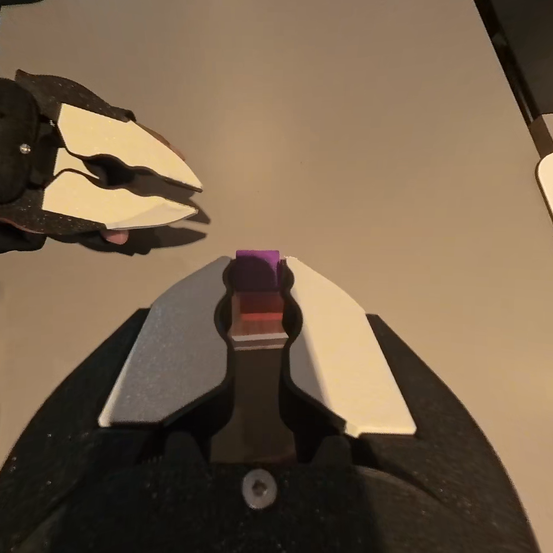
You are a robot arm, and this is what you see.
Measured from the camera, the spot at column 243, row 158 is 31 cm away.
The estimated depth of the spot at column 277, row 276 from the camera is 14 cm.
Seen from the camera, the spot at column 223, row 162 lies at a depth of 31 cm.
